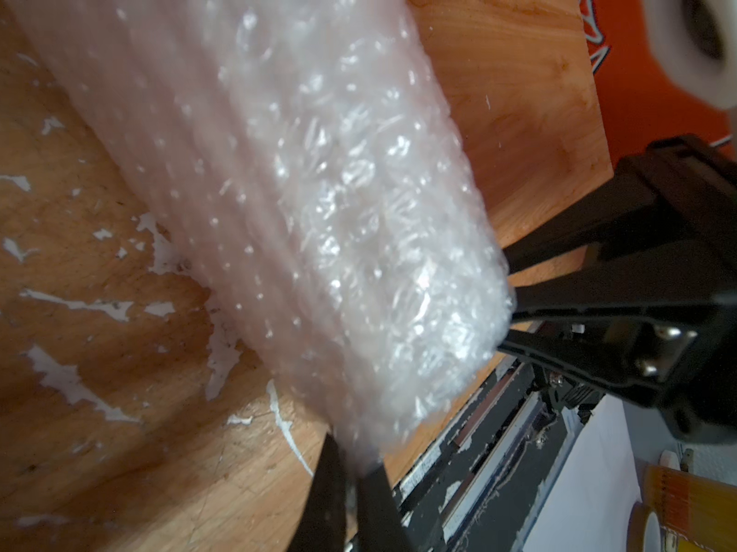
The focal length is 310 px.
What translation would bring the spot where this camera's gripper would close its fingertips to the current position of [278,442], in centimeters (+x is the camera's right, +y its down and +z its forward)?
(-3.4, 2.0, 3.8)

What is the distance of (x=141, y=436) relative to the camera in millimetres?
104

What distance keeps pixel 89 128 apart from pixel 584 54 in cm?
53.0

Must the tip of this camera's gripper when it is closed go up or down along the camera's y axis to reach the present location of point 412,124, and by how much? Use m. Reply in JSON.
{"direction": "up", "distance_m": 0.078}

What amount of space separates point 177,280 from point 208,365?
3.3 centimetres

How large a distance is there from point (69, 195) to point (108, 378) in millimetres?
57

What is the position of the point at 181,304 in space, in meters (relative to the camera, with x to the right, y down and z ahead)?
(-0.070, 0.010, 0.113)

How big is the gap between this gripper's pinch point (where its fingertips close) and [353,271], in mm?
59

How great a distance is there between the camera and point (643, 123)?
18.67 inches

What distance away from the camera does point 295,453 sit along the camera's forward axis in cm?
13.9

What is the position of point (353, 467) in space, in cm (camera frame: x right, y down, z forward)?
(-0.4, 4.5, 7.9)

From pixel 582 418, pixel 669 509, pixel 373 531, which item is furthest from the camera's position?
pixel 669 509

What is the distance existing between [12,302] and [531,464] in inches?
13.10

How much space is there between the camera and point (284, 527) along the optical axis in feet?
0.441

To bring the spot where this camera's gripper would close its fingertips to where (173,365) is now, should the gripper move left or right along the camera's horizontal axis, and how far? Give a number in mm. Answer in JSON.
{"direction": "left", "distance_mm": 67}

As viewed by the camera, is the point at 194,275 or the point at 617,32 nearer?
the point at 194,275

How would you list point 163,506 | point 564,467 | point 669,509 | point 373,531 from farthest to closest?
point 669,509
point 564,467
point 163,506
point 373,531

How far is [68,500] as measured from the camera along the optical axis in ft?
0.303

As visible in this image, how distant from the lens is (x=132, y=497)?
4.02 inches

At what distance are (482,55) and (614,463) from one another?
1.466 ft

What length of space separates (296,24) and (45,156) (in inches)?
3.84

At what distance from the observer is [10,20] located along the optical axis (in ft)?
0.285

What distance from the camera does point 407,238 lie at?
67 mm

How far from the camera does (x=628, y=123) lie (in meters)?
0.486

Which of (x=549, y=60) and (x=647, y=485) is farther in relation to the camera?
(x=647, y=485)

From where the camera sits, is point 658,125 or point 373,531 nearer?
point 373,531

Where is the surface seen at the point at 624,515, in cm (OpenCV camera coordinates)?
(31.0, 27.3, 40.1)
